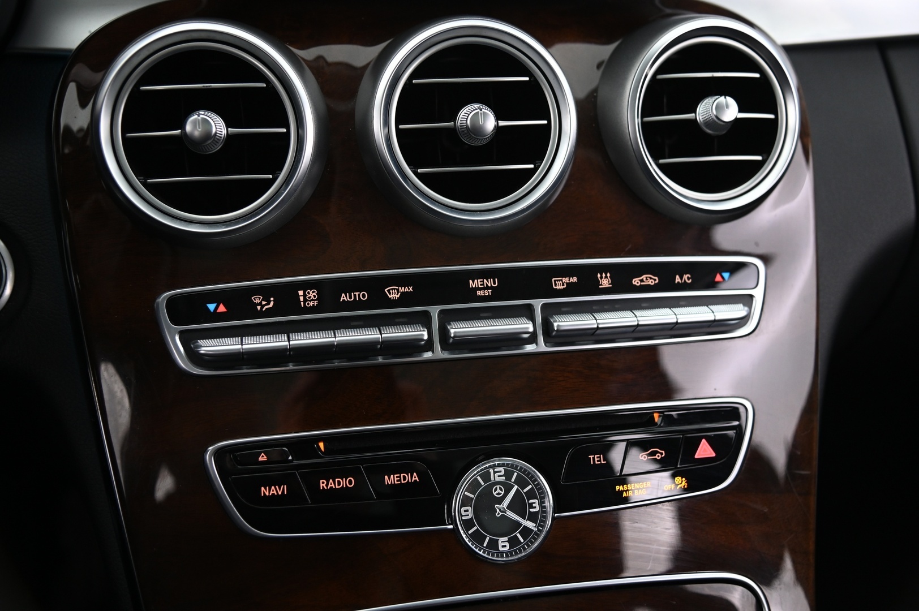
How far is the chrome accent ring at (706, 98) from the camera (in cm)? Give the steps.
Opposite edges: (717, 18), (717, 212)
Real span ≈ 7.8 cm
Span in the image = 212 − 18 = 194 px
Focal length ≈ 1020 px
Depth = focal length × real span ÷ span in the image = 1020 × 7.8 ÷ 194 = 41.0 cm
